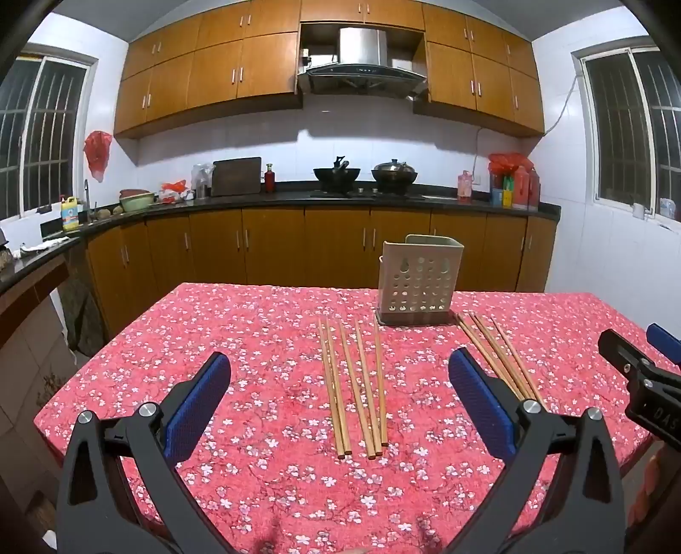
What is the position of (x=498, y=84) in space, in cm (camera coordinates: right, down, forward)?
(123.7, -149.8, 134.8)

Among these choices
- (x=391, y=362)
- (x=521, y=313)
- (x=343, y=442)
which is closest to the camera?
(x=343, y=442)

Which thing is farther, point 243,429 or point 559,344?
point 559,344

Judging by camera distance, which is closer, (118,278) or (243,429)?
(243,429)

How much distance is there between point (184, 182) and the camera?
1.876 metres

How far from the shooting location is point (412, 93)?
1.624 meters

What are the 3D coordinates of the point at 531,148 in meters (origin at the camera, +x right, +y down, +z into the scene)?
(1.737, -1.168, 1.697)

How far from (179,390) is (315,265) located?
4.993 feet

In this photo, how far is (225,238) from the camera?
1509 millimetres

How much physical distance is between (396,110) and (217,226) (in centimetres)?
161.3

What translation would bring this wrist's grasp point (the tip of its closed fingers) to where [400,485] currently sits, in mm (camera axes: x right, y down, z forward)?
(53, 149, 43)

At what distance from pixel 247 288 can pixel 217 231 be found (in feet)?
3.654

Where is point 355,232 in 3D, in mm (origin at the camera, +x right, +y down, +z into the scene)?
(90, -259, 1533)

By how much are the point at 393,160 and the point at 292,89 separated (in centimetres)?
85.1

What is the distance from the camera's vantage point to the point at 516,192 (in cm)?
169.4

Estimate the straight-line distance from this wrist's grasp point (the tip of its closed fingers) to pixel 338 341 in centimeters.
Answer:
27.2

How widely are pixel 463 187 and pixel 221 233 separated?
1.843 metres

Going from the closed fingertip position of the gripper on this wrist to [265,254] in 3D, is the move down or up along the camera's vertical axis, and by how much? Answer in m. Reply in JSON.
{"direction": "up", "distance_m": 0.174}

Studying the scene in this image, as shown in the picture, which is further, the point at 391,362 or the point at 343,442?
the point at 391,362

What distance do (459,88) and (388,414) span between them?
2.054 meters

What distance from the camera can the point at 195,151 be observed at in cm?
181.6

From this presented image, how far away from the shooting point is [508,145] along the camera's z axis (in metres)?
1.854

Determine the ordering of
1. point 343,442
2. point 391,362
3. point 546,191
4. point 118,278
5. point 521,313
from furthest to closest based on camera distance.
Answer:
point 546,191
point 118,278
point 521,313
point 391,362
point 343,442

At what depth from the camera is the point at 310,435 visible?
0.229 meters

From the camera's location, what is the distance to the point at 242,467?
0.602ft

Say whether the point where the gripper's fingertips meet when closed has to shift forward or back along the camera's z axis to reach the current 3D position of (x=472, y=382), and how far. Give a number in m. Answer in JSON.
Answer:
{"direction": "back", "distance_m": 0.042}

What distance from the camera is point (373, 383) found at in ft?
1.009
